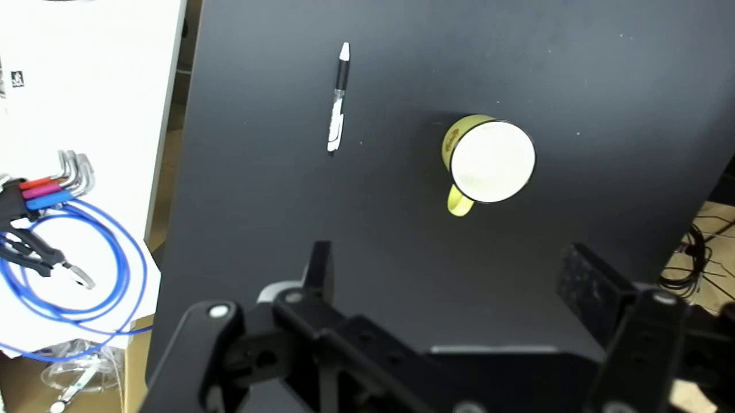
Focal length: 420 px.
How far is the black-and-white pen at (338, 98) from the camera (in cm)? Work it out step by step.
Actual size ≈ 13.7 cm
Opposite edges: (332, 155), (345, 42)
Apparent size = √((345 - 332)² + (155 - 42)²) = 114 px
Depth = focal length · actual size / apparent size = 420 · 13.7 / 114 = 50.5 cm
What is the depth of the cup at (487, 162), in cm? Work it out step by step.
Actual size ≈ 9.6 cm
Opposite edges: (447, 167), (535, 158)
Apparent size = √((535 - 447)² + (167 - 158)²) = 88 px
Depth = focal length · actual size / apparent size = 420 · 9.6 / 88 = 45.8 cm
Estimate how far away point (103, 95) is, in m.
0.538
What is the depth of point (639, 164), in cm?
55.7
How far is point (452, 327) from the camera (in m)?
0.646
